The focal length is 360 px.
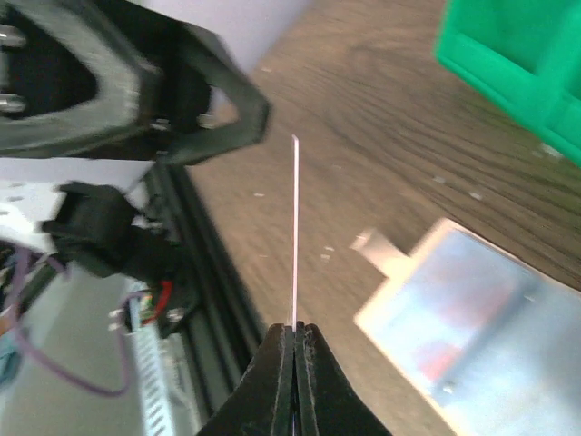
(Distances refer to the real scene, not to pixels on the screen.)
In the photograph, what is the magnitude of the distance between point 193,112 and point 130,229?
0.278 meters

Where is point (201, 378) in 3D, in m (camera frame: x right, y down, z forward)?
(-0.085, 0.156, 0.343)

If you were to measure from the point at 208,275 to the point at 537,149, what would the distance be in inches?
13.21

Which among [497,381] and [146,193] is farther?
[146,193]

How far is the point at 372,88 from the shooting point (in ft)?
1.286

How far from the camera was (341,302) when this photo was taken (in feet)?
0.948

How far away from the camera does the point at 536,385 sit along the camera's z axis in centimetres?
18.5

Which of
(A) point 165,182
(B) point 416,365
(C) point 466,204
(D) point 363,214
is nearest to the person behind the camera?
(B) point 416,365

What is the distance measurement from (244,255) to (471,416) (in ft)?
0.843

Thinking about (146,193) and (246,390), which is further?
(146,193)

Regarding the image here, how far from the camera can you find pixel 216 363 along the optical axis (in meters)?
0.340

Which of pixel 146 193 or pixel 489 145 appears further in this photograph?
pixel 146 193

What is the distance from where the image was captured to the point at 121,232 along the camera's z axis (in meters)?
0.382

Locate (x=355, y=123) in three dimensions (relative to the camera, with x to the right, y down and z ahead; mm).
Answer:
(72, -101, 381)

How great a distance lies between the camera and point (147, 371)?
0.399 meters

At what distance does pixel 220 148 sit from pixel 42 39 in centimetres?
6.9

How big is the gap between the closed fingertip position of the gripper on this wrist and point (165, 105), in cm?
12.8

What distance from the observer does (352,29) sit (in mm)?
475

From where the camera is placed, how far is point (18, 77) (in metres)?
0.121

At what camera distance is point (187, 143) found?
0.158m

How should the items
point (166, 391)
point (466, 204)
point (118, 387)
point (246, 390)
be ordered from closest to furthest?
1. point (246, 390)
2. point (466, 204)
3. point (166, 391)
4. point (118, 387)

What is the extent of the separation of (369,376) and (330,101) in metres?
0.310

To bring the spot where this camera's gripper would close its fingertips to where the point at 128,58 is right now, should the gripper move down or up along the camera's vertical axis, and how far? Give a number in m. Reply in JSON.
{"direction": "up", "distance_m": 0.078}

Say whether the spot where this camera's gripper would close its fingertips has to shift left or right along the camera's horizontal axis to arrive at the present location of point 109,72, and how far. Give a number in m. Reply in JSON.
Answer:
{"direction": "left", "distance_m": 0.051}

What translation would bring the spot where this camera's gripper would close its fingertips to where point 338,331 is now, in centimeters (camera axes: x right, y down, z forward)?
(3.7, 5.5, 18.3)

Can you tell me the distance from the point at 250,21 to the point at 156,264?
18.59 inches

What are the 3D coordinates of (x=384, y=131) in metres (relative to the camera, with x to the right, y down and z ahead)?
(0.095, -0.086, 0.349)
